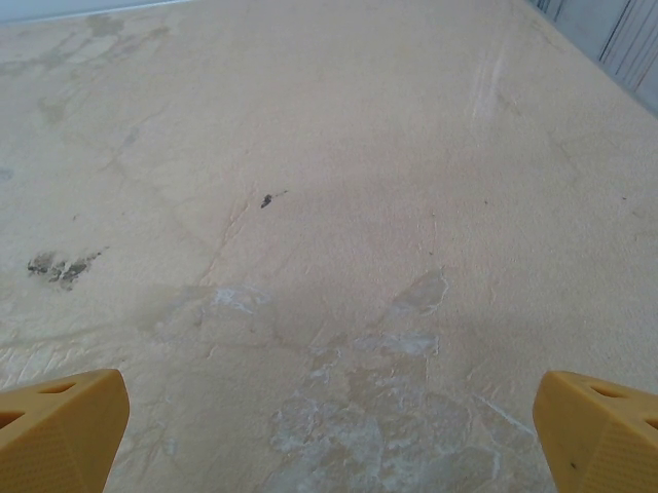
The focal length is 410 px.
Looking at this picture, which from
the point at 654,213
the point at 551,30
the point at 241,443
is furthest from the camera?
the point at 551,30

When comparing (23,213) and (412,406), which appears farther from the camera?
(23,213)

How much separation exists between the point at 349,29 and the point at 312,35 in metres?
0.028

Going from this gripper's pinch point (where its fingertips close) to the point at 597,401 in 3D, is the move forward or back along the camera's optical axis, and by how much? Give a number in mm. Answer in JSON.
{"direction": "back", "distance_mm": 19}

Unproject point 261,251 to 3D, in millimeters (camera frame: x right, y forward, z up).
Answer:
(-29, 183, -3)

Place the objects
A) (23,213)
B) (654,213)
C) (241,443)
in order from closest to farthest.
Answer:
(241,443)
(654,213)
(23,213)

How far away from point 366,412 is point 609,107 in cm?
22.2

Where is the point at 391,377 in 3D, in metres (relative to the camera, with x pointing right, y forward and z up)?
(0.023, 0.146, -0.048)

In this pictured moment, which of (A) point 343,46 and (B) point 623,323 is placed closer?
(B) point 623,323

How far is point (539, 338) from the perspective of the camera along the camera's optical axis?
0.499 feet

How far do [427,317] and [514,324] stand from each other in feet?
0.109

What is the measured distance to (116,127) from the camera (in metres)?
0.244

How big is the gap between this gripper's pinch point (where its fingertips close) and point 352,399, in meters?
0.053

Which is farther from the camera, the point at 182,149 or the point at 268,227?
the point at 182,149

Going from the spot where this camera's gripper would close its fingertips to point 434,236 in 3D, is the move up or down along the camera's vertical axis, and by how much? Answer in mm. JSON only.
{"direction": "up", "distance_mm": 37}

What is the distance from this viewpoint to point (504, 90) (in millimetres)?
246

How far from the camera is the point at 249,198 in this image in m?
0.203

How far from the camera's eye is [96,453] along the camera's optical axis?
0.084 metres

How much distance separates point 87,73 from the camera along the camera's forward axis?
283 mm

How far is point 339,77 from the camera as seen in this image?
263mm

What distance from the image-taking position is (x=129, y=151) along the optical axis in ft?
0.753

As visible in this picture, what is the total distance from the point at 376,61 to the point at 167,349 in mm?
223

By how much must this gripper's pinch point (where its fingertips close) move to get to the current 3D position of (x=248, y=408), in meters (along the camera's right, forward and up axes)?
(-0.028, 0.048, -0.024)

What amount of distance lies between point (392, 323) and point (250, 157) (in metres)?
0.120

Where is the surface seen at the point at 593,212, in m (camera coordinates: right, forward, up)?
(0.124, 0.187, 0.015)

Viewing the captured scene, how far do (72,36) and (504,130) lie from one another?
13.01 inches

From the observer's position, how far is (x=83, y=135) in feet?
0.791
